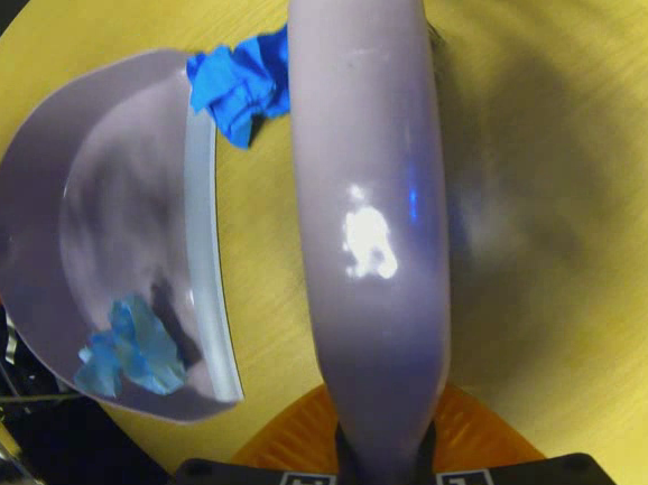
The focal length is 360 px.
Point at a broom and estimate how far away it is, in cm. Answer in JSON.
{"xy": [370, 190], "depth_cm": 7.3}
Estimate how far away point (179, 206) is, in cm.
16.6
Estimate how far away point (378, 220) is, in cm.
7.4
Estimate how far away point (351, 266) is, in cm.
7.6
